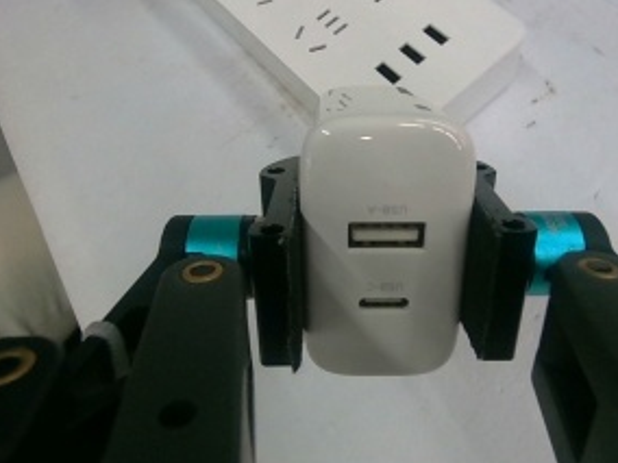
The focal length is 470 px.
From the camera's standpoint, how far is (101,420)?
6.2cm

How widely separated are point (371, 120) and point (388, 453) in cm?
14.3

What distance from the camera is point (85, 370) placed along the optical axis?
0.066 meters

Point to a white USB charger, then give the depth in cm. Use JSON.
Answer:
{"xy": [386, 248], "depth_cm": 9.6}

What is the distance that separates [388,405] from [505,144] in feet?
0.413

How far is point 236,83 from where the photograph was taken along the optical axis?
25.5cm

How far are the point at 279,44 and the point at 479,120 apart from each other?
10.0cm

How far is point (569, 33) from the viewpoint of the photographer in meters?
0.223

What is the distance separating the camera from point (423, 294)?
0.099m

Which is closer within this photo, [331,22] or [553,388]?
[553,388]

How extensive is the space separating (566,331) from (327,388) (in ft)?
0.455

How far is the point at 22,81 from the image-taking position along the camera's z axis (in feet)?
0.951

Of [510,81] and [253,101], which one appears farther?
[253,101]

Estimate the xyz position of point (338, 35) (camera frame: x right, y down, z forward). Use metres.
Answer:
(0.014, -0.090, 0.214)

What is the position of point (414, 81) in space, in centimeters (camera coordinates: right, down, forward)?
(4.5, -6.4, 19.7)

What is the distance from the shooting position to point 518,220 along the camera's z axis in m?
0.084

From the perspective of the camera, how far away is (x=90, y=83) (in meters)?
0.278
